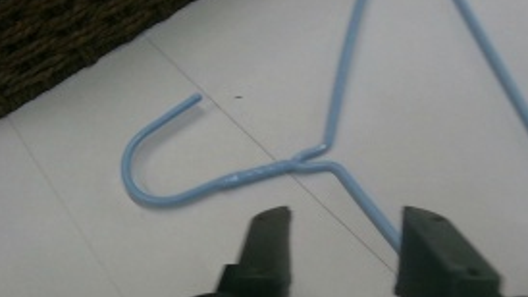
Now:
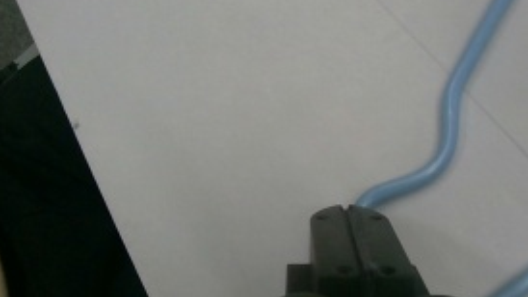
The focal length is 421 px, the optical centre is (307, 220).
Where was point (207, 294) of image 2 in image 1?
out of view
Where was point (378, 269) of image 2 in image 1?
on the gripper
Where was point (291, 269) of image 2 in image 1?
on the gripper
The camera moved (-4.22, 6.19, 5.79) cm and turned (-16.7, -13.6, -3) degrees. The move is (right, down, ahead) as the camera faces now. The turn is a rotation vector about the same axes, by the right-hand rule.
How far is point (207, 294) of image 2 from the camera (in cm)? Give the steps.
Match in image 1: out of view, so can't triangulate
Depth ≈ 12.2 cm
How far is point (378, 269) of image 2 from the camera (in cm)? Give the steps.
Match in image 1: it moves with the camera, so can't triangulate
Depth ≈ 7.3 cm
